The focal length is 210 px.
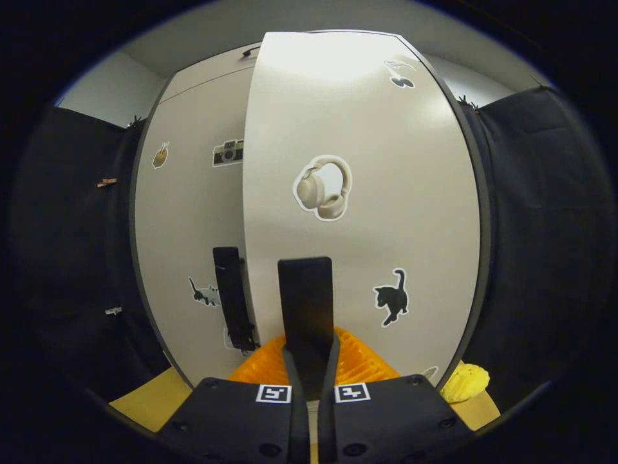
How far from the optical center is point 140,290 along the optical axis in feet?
0.906

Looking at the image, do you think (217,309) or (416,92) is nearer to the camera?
(416,92)

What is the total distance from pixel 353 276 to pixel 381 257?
26mm

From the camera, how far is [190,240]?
25.5 centimetres

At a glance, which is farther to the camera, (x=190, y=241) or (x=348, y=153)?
(x=190, y=241)

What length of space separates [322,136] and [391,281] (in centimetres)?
13.0

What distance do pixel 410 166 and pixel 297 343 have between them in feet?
0.527

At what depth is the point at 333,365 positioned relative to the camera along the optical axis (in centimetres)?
8.3

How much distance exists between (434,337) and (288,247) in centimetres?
17.6

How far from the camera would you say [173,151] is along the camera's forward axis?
0.256 meters

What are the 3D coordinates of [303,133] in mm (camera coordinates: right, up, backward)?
(-4, 80, -133)

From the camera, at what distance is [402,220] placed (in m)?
0.140

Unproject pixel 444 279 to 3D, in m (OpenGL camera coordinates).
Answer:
(0.118, -0.046, -0.149)

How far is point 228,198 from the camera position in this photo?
249mm

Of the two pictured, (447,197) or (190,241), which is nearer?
(447,197)

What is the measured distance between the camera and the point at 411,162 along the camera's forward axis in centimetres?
13.9

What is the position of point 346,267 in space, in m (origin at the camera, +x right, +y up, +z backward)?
(0.025, -0.028, -0.137)

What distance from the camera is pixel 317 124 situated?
13.4 cm

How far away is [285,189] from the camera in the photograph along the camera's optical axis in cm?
13.2

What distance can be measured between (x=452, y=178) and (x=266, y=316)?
0.193 metres

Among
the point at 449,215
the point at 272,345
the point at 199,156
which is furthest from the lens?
the point at 199,156

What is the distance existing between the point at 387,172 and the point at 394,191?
1.6cm

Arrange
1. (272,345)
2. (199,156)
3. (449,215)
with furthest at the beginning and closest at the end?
(199,156), (449,215), (272,345)
